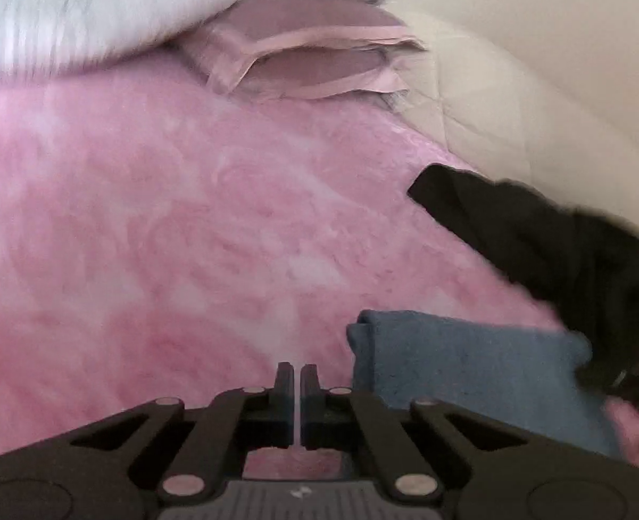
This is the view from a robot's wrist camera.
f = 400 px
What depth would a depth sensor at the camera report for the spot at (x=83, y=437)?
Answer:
70 mm
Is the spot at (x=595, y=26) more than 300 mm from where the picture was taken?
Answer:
yes
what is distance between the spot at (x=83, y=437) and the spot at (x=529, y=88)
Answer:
840 mm
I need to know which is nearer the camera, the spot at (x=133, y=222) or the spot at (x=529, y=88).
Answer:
the spot at (x=133, y=222)
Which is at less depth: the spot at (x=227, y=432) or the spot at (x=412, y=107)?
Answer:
the spot at (x=227, y=432)
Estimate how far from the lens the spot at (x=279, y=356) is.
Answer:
243 mm
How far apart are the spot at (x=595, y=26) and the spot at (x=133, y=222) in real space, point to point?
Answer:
988 mm
